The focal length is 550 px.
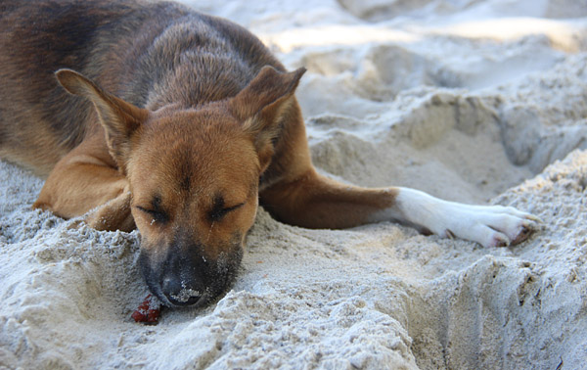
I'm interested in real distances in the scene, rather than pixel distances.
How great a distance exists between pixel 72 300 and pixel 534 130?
156 inches

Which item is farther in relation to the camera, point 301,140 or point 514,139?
point 514,139

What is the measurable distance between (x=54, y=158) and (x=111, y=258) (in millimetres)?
1756

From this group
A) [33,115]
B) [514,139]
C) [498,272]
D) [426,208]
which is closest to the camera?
[498,272]

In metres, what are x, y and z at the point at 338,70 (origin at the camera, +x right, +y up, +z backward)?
(0.48, 1.22, -5.91)

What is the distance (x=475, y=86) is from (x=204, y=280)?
4237 millimetres

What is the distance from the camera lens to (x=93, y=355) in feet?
5.92

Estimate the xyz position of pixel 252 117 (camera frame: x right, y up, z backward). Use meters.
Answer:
(-0.20, 0.34, -2.77)

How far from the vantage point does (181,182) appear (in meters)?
2.41

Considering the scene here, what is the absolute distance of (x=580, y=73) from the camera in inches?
216

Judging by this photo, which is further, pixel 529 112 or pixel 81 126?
pixel 529 112

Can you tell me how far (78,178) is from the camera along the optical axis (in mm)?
3203

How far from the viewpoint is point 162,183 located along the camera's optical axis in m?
2.43

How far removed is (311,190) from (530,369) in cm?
177

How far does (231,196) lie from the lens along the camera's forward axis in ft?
8.29

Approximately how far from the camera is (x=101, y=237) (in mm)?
2520

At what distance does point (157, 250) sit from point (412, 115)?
2.93m

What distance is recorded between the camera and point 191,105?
292 centimetres

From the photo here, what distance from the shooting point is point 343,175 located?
13.9ft

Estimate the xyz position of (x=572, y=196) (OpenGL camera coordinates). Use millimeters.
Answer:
(1624, -65, -3203)

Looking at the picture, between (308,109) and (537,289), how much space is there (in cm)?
319

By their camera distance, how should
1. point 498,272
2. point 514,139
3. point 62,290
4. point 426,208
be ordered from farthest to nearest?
point 514,139 > point 426,208 > point 498,272 > point 62,290

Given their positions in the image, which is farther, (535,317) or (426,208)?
(426,208)
